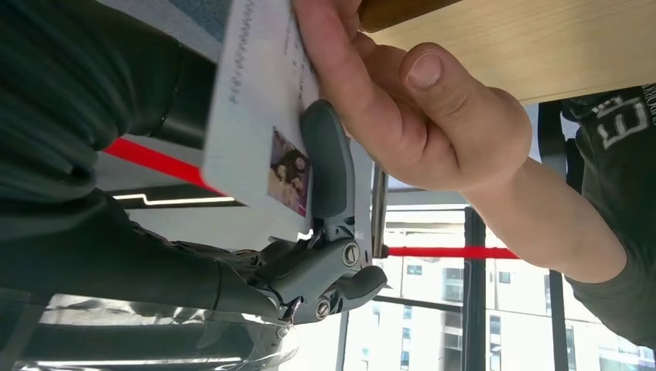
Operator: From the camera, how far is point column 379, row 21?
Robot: The depth is 0.201 metres.
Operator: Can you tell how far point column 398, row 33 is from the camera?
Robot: Point column 398, row 33 sits about 0.404 metres away.
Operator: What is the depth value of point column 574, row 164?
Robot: Roughly 0.823 metres from the viewpoint.
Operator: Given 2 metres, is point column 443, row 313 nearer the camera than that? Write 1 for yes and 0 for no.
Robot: 0
